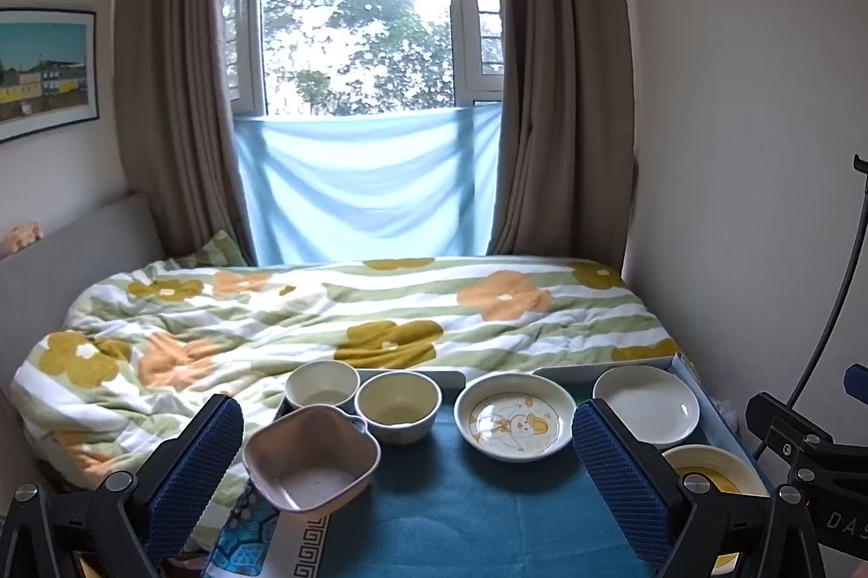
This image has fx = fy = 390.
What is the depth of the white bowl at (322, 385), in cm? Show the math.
Actual size ≈ 11.4 cm
Edges: (284, 386), (360, 380)
Size in pixels = √((360 - 284)² + (386 - 380)²) = 76 px
Depth = focal length × actual size / size in pixels = 390 × 11.4 / 76 = 58.5 cm
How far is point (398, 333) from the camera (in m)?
1.06
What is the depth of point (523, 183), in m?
1.43
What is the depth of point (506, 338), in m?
1.01
